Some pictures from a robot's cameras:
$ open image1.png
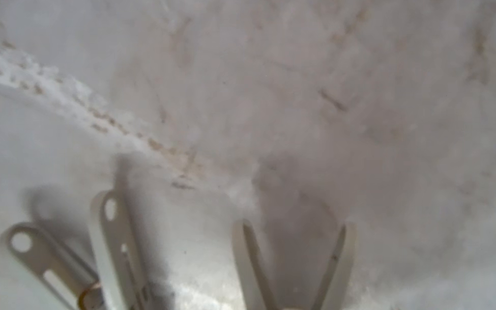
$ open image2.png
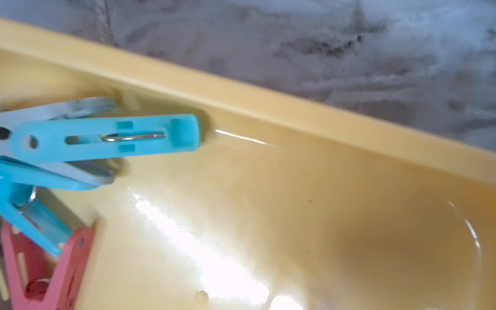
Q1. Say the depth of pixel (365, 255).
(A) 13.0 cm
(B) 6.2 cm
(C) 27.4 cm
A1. (A)

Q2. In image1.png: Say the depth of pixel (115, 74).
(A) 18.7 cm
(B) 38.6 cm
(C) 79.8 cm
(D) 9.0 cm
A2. (D)

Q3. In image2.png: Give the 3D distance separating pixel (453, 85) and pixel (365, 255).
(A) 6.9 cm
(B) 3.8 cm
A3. (A)

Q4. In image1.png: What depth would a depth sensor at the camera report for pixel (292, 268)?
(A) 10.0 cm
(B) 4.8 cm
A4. (A)

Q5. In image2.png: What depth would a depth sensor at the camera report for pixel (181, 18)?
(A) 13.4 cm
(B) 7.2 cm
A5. (A)

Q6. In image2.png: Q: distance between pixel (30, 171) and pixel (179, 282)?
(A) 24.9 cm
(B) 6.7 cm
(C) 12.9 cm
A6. (B)

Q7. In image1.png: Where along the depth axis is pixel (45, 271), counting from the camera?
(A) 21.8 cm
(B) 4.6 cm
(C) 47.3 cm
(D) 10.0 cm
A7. (D)

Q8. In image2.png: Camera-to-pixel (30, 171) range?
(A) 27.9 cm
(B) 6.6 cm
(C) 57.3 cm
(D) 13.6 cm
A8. (D)

